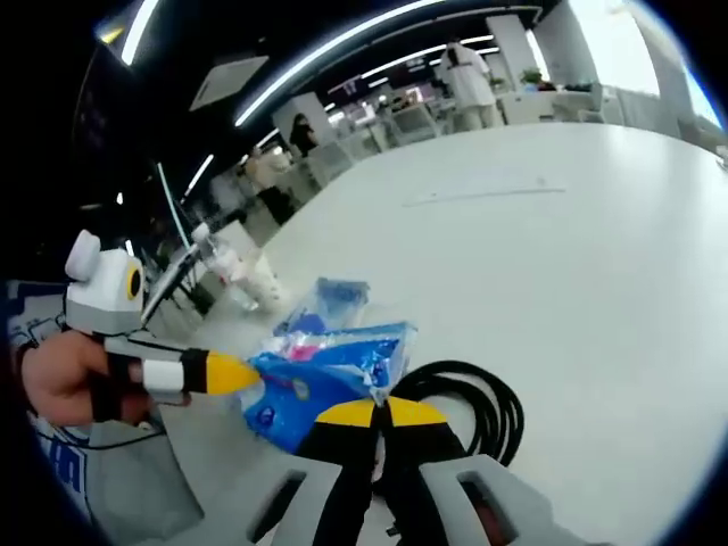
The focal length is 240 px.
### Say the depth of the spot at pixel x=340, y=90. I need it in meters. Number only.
2.549

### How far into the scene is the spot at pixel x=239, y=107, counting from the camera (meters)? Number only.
2.813

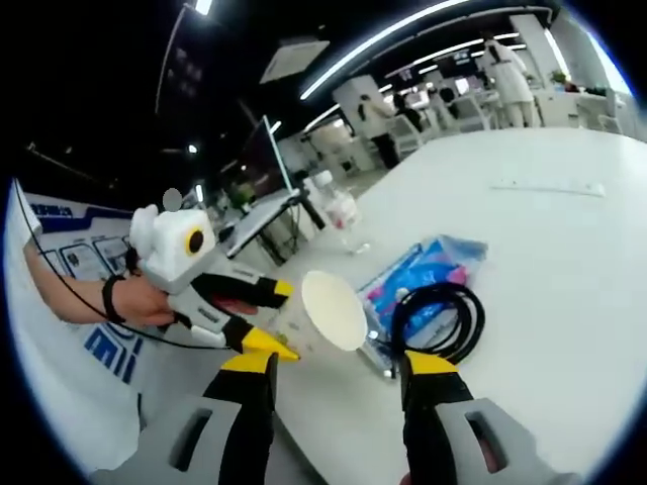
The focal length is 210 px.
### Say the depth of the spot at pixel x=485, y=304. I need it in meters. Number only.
0.201

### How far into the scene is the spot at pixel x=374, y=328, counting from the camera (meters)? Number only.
0.244

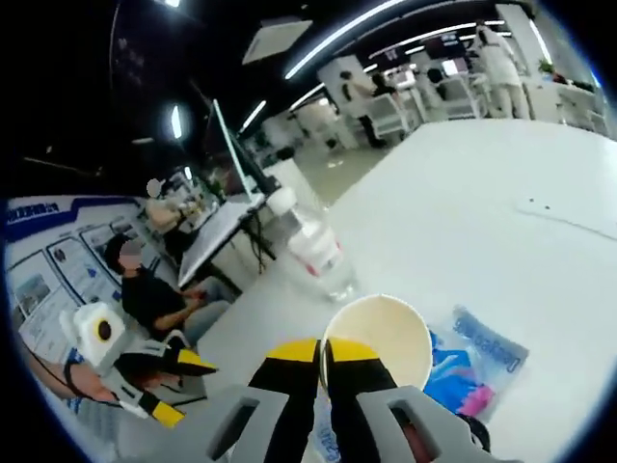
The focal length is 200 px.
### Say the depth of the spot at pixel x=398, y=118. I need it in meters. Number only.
2.117

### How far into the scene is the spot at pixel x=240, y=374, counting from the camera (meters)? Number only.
0.265

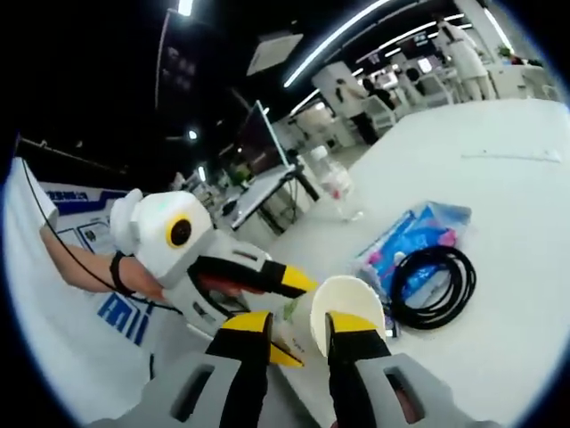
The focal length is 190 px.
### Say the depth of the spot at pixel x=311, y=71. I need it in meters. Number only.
3.445

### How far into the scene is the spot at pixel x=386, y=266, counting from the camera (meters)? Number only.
0.226

